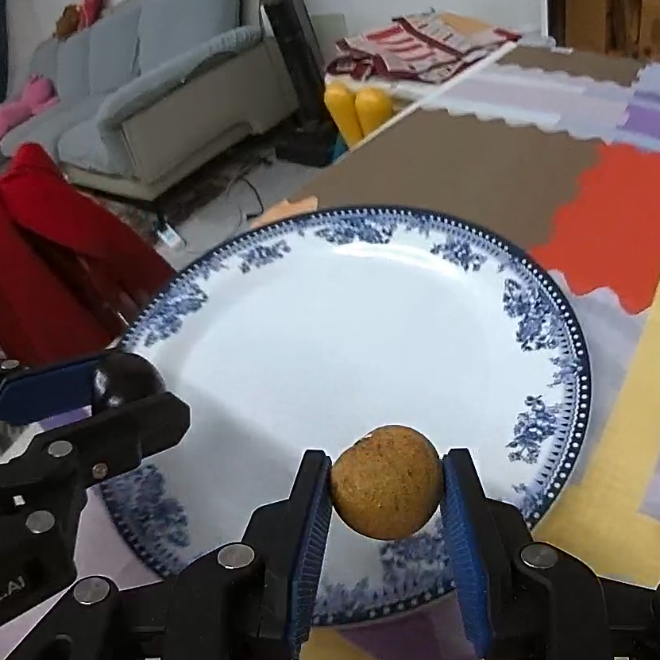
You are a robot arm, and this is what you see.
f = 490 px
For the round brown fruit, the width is 29 millimeters.
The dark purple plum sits 144 millimeters from the camera.
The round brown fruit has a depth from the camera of 107 millimeters.
